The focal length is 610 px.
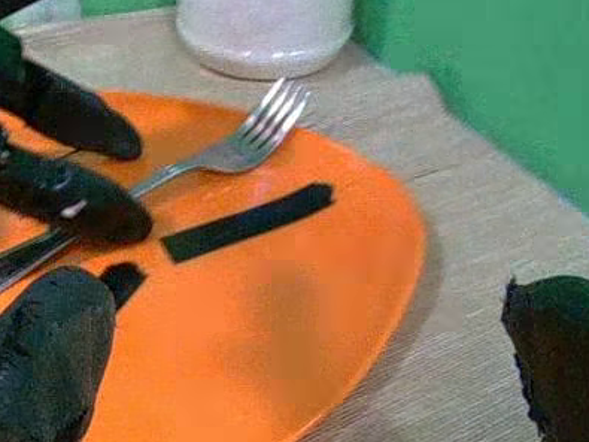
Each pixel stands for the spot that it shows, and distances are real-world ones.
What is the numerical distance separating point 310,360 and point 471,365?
6.2cm

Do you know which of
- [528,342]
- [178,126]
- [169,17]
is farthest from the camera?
[169,17]

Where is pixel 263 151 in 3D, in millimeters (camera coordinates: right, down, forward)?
(-16, -34, 303)

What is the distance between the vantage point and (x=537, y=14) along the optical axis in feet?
0.971

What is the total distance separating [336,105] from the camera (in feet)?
1.161

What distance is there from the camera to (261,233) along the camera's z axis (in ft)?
0.868

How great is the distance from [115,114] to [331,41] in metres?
0.152

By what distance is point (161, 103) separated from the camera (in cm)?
33.3

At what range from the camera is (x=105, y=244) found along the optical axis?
10.01 inches

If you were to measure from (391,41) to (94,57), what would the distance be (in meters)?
0.191

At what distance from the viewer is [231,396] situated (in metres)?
0.198

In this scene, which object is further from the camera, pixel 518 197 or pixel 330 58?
pixel 330 58

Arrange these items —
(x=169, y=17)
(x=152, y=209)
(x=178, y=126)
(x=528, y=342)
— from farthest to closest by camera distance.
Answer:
(x=169, y=17) → (x=178, y=126) → (x=152, y=209) → (x=528, y=342)

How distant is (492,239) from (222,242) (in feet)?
0.403

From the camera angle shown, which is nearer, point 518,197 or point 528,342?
point 528,342

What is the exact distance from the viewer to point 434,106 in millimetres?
360

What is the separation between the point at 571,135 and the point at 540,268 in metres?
0.072

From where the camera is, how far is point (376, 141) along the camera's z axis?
0.332 meters

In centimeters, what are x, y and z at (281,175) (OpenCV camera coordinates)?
(-0.7, -2.2, 29.6)

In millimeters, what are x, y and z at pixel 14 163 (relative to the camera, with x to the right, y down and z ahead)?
(-104, -21, 220)

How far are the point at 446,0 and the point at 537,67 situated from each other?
73 millimetres

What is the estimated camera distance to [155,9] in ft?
1.410
